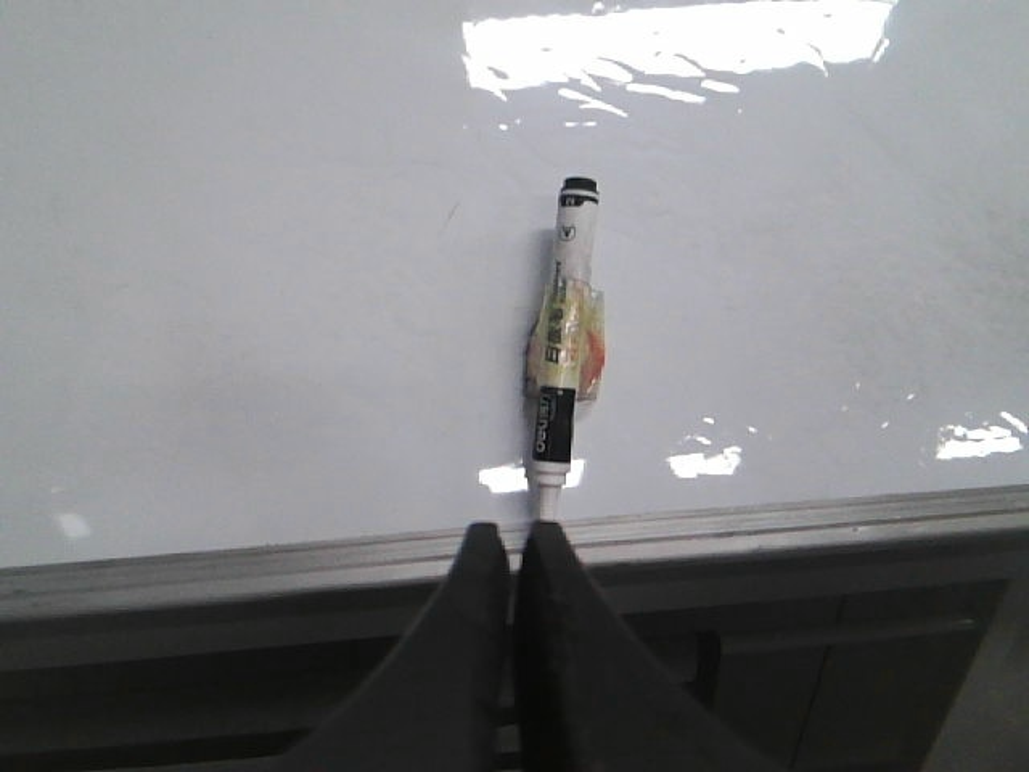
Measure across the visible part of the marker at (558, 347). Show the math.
True size ≈ 1.5 cm
Opposite edges: (543, 346), (584, 350)
Apparent size = sqrt((584 - 543)^2 + (350 - 346)^2) = 41 px
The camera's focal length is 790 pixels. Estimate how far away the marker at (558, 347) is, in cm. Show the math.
Depth = focal length * true size / apparent size = 790 * 1.5 / 41 = 28.9 cm
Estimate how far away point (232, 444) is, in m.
0.30
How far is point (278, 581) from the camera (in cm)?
28.9
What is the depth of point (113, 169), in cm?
30.7
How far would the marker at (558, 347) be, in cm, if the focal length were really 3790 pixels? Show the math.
Depth = focal length * true size / apparent size = 3790 * 1.5 / 41 = 138.7 cm
